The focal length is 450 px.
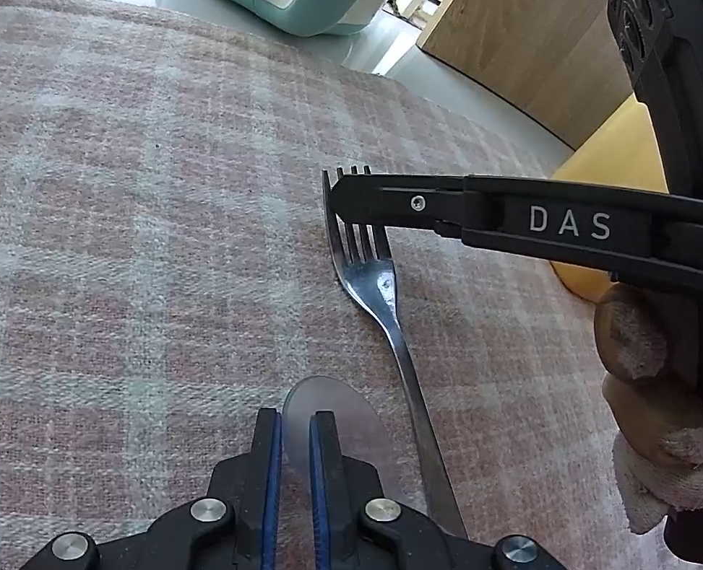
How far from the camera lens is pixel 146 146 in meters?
0.152

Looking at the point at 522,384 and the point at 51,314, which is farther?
the point at 522,384

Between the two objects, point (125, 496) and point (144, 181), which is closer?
point (125, 496)

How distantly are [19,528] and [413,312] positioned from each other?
0.162m

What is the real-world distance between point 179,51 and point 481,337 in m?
0.208

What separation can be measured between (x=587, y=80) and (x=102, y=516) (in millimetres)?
624

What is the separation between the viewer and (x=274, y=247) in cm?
16.3

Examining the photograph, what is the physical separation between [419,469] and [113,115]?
18.0 centimetres

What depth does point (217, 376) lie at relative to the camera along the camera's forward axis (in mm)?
125

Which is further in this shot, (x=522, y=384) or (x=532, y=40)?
(x=532, y=40)

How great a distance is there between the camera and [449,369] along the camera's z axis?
0.600ft

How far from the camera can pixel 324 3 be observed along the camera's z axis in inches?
8.64

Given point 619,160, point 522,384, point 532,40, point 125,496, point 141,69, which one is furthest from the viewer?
point 532,40

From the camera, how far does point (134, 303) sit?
0.121 m

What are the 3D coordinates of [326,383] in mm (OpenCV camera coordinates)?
(-8, 32, 144)

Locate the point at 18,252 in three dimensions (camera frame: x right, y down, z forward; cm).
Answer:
(-9.9, -1.1, 10.6)

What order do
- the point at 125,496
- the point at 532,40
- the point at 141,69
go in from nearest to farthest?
the point at 125,496, the point at 141,69, the point at 532,40

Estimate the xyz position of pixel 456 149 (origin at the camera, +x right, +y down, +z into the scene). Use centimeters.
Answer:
(7.6, -9.5, 29.9)

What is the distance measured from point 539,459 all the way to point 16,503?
0.209 m

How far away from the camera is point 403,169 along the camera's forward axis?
0.794 feet

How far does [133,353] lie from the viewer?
114 millimetres

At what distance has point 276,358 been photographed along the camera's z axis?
14.0cm

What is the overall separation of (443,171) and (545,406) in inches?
5.90
